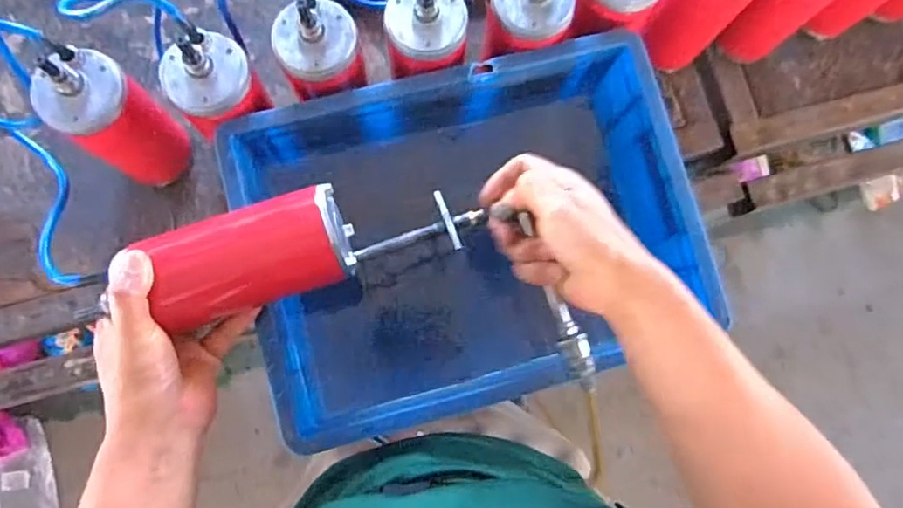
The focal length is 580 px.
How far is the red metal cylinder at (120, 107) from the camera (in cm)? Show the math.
Edges: (38, 64), (190, 164)
Physical size ≈ 17.5 cm
Size in the image = √((190 - 38)² + (164 - 64)²) = 182 px
Depth = focal length · physical size / size in the image = 580 · 17.5 / 182 = 55.8 cm
